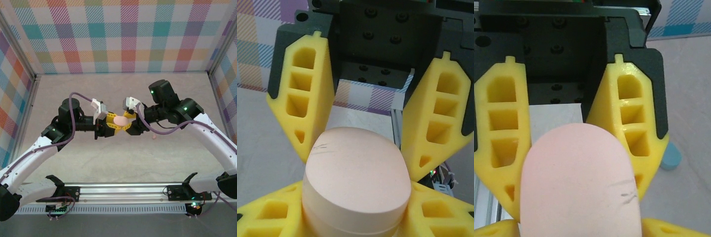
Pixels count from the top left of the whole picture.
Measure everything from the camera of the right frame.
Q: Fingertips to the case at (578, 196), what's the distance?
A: 24 mm
